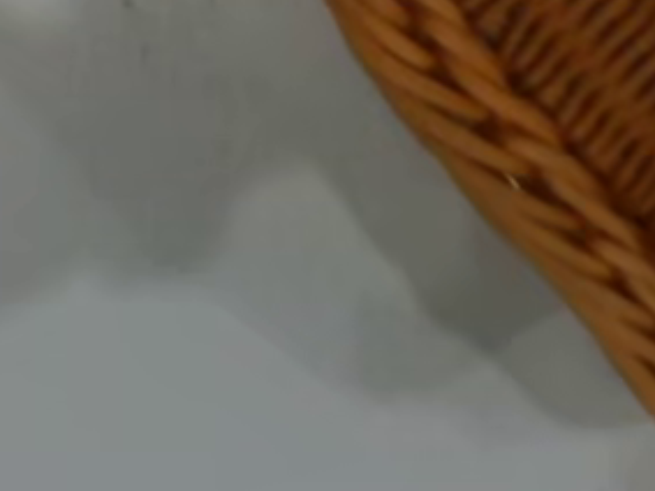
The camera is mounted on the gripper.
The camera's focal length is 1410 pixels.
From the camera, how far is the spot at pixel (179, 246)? ~29.5 centimeters.
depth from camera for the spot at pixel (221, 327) ~30.3 centimeters.
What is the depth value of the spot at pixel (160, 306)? ~29.7 centimeters.
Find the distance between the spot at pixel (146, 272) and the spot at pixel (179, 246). ~0.8 centimeters.
